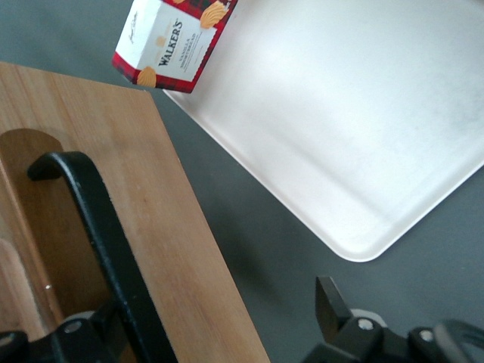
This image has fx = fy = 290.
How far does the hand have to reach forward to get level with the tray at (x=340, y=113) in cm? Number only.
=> 18.0
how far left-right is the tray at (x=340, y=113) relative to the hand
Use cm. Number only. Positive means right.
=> 11.3
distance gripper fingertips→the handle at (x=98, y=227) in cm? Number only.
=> 7.2
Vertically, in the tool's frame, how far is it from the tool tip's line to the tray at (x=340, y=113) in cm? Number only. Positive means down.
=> -10.6
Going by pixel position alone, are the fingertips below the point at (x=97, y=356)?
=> no
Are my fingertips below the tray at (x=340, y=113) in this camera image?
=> yes
